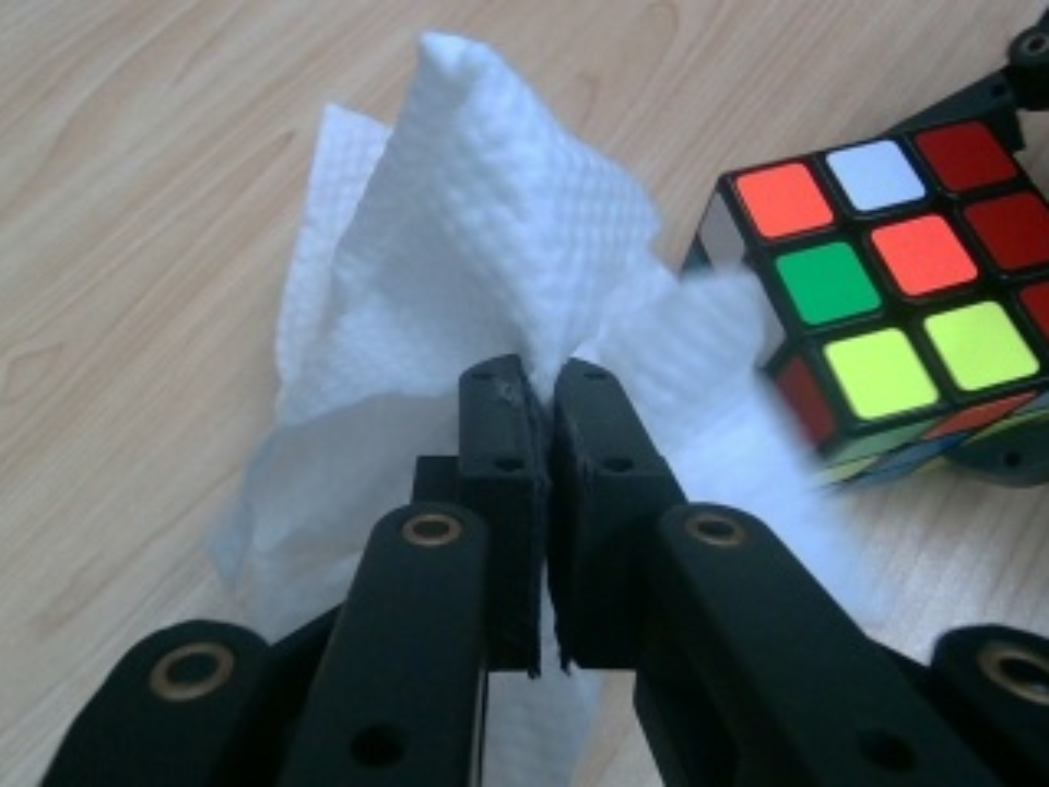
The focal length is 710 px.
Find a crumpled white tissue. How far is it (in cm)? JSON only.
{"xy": [493, 247], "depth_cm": 9.1}
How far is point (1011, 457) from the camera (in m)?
0.140
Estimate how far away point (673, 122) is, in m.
0.213
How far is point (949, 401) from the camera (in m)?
0.117
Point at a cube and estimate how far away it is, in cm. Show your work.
Pixel: (919, 280)
Opposite edges: (772, 372), (1040, 200)
Size in pixels = √((1040 − 772)² + (372 − 200)²) = 318 px
Physical size ≈ 5.7 cm
Distance from the camera = focal length × physical size / size in pixels = 710 × 5.7 / 318 = 12.7 cm
